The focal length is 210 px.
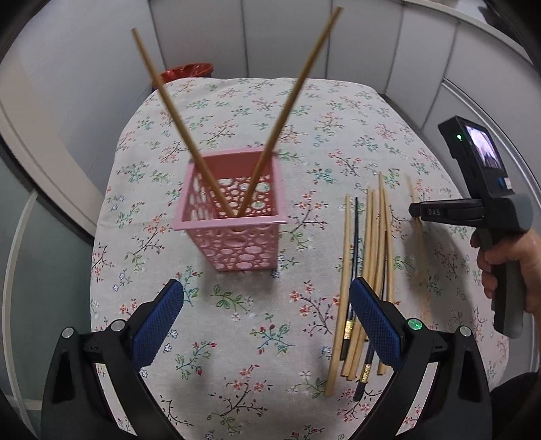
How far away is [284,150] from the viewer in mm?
310

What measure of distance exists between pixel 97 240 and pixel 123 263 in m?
0.066

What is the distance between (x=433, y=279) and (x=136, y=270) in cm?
37.5

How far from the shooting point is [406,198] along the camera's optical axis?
260 millimetres

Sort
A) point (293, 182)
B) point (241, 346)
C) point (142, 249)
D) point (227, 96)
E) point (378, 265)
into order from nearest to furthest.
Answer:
point (241, 346) < point (378, 265) < point (142, 249) < point (293, 182) < point (227, 96)

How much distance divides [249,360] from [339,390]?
0.315 ft

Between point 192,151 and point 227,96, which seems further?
point 227,96

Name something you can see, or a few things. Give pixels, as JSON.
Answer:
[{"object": "pink basket", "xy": [233, 217]}]

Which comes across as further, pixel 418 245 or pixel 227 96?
pixel 227 96

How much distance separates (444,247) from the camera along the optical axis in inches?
8.41

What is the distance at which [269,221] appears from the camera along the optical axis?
13.2 centimetres

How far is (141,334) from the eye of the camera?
0.206 feet

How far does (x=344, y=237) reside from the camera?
0.234 m

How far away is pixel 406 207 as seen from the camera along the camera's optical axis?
0.252 meters

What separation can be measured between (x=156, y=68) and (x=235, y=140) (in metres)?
0.774

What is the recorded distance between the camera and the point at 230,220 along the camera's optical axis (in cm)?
13.4

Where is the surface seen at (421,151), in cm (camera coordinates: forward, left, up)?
(31.4, -31.0, 14.6)

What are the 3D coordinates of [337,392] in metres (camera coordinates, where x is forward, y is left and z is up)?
(0.145, -0.069, -0.165)
